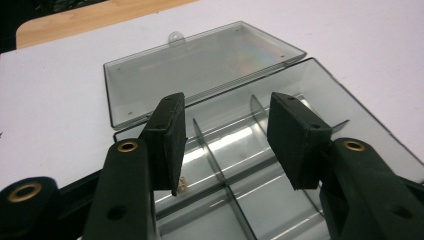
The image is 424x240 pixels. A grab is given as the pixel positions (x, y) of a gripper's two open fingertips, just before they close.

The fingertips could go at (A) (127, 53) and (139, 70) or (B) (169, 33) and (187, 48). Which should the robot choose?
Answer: B

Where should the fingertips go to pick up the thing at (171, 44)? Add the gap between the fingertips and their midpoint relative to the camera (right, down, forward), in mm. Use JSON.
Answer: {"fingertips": [[165, 35], [180, 51]], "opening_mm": 38, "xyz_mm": [-48, -96, 272]}

